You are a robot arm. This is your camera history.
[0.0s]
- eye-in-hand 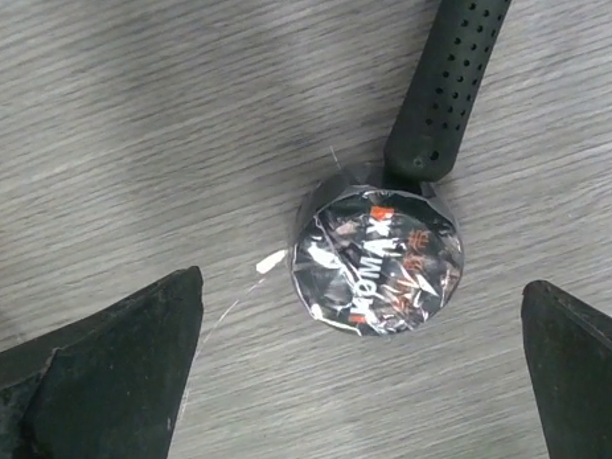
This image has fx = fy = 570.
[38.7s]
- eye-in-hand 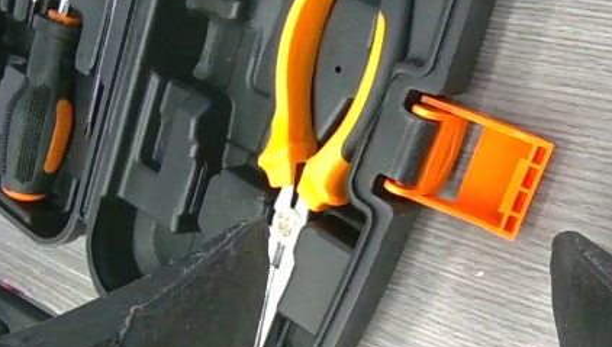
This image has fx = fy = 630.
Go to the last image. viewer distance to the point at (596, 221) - 19.7 cm.
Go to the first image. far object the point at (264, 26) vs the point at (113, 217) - The point at (113, 217).
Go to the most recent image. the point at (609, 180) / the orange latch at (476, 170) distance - 4.5 cm.
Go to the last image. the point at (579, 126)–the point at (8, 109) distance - 27.5 cm.
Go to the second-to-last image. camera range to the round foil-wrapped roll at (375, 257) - 17.1 cm.
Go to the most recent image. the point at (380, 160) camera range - 21.4 cm.
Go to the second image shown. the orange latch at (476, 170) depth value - 21.4 cm.
